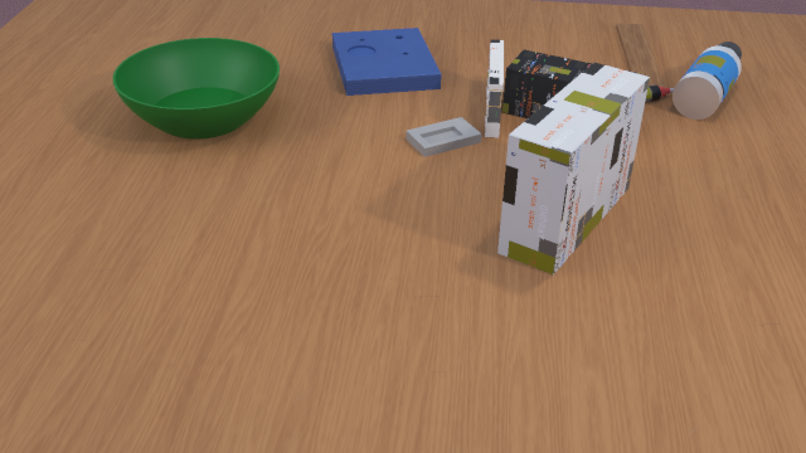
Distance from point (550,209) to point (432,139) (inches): 9 inches
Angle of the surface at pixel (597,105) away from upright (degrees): 90 deg
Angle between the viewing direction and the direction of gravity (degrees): 55 deg
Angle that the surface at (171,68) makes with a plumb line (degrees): 35 deg
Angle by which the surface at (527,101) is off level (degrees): 90 deg
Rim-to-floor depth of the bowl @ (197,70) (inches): 2 inches
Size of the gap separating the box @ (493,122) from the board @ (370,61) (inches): 2 inches
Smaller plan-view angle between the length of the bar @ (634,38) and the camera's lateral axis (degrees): 86 deg
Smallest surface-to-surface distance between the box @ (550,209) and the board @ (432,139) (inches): 4 inches
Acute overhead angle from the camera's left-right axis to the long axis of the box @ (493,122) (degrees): 85 deg
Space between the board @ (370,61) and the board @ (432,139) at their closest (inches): 3 inches
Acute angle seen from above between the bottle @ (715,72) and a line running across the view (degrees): 59 deg
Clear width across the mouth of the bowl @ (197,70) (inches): 6 inches
